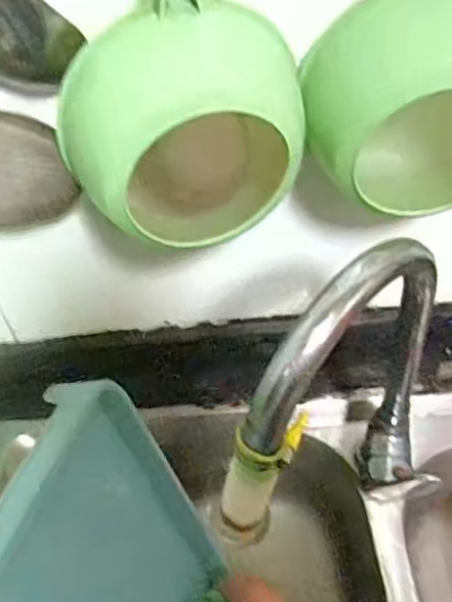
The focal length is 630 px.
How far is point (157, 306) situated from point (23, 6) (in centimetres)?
32.4

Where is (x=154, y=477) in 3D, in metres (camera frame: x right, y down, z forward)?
(-0.062, 0.154, 0.542)

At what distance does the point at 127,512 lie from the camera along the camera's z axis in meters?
0.502

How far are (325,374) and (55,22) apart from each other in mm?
433

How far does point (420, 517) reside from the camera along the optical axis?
0.743m

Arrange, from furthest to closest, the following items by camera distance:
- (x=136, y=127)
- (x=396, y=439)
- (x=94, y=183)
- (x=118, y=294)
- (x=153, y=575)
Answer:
(x=118, y=294) → (x=396, y=439) → (x=153, y=575) → (x=94, y=183) → (x=136, y=127)

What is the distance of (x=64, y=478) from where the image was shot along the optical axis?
42.0cm

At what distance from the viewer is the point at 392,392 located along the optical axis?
0.571 meters

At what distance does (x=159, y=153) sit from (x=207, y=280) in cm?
19.1

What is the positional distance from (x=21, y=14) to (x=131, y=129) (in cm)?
10.5

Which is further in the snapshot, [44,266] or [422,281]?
[44,266]

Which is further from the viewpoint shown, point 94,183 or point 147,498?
point 147,498

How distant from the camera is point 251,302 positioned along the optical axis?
25.45 inches

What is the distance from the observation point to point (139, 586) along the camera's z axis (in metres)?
0.488

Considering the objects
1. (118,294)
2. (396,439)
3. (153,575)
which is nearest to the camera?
(153,575)

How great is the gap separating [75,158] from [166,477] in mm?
287

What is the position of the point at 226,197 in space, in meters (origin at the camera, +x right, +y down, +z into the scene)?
(0.000, -0.078, 0.479)

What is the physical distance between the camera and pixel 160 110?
0.382 metres

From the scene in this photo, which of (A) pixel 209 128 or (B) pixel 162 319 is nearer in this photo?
(A) pixel 209 128

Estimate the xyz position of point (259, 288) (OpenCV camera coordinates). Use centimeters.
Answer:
(3.4, -1.3, 63.5)

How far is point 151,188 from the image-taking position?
0.472 m

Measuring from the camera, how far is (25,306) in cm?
64.4

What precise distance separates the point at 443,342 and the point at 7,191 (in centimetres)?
47.9
